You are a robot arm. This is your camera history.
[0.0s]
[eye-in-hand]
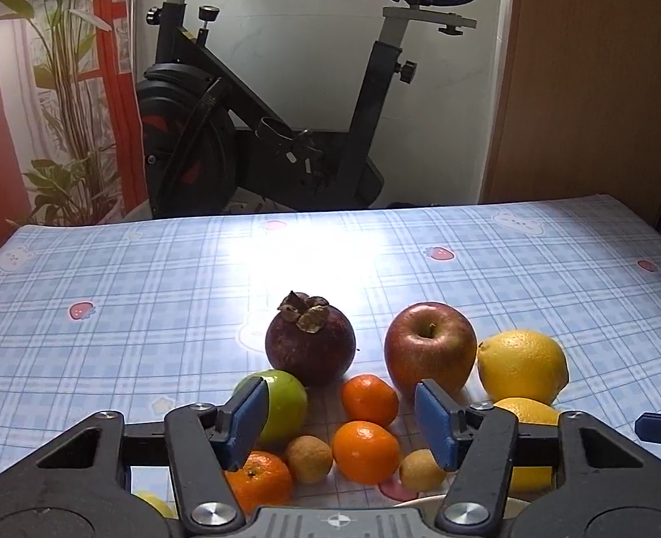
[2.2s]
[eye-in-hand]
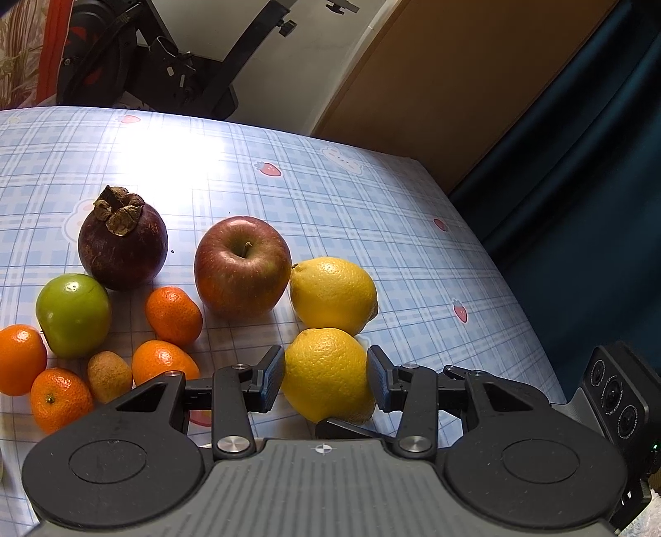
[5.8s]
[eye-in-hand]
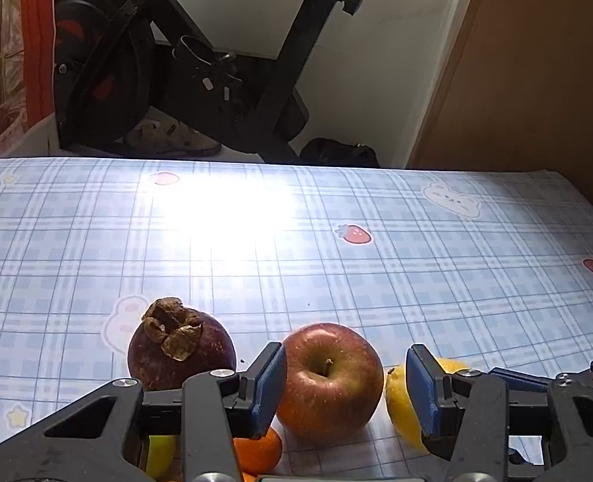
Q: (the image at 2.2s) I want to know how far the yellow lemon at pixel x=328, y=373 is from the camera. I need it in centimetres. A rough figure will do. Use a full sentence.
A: By my estimate, the yellow lemon at pixel x=328, y=373 is 15 cm from the camera.
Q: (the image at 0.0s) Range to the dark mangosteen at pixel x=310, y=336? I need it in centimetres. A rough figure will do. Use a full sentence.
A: The distance between the lens and the dark mangosteen at pixel x=310, y=336 is 27 cm.
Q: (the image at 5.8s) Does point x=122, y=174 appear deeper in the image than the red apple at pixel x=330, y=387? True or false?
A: True
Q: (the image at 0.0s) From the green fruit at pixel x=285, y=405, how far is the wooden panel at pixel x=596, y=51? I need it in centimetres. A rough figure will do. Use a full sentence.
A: Measured point to point, the green fruit at pixel x=285, y=405 and the wooden panel at pixel x=596, y=51 are 62 cm apart.
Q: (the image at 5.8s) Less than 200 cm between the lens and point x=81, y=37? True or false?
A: True
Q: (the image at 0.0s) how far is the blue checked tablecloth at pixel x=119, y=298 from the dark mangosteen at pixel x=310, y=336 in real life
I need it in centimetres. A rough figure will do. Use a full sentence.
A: The straight-line distance between the dark mangosteen at pixel x=310, y=336 and the blue checked tablecloth at pixel x=119, y=298 is 21 cm.
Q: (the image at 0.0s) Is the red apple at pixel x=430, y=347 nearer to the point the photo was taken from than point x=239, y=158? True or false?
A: True
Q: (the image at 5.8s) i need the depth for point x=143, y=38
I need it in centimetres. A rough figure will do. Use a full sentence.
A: Along the camera's viewing axis, point x=143, y=38 is 96 cm out.
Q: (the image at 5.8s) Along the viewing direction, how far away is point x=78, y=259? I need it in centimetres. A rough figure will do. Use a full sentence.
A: Relative to the camera, point x=78, y=259 sits at a depth of 31 cm.
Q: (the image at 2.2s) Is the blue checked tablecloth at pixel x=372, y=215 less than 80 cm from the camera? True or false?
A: True
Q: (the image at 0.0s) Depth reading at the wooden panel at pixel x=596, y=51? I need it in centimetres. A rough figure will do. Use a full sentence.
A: The picture puts the wooden panel at pixel x=596, y=51 at a depth of 48 cm.
